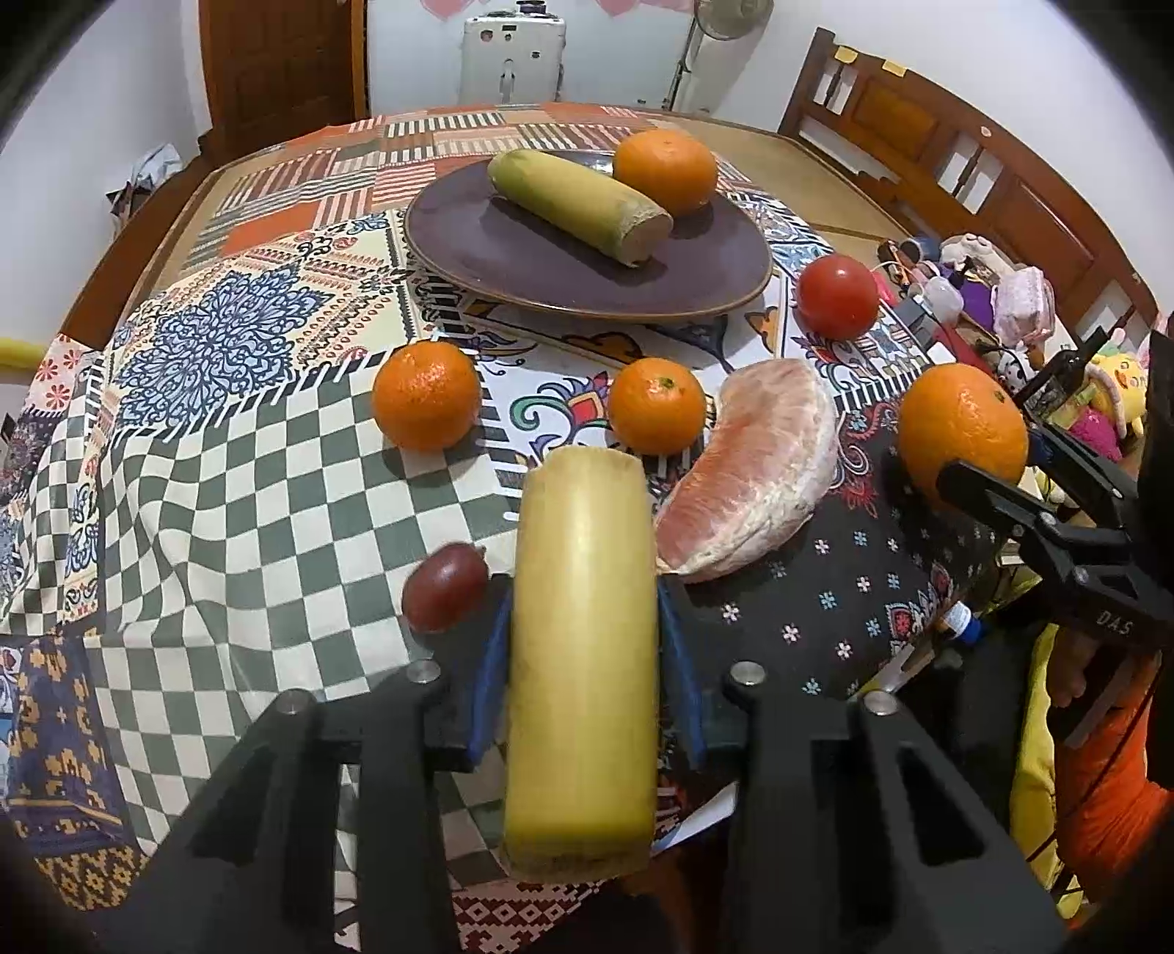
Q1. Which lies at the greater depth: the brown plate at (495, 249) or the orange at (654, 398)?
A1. the brown plate

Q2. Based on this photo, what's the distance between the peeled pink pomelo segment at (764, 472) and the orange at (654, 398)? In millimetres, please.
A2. 41 mm

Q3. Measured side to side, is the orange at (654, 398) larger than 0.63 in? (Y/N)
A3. Y

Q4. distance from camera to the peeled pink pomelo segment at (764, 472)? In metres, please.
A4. 0.127 m

